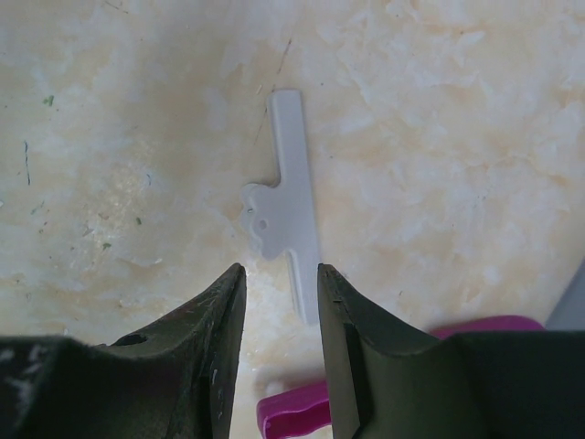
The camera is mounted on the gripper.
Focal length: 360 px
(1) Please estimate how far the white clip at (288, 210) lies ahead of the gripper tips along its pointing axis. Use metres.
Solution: Looks like 0.068 metres.
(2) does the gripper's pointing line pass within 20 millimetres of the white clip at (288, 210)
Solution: No
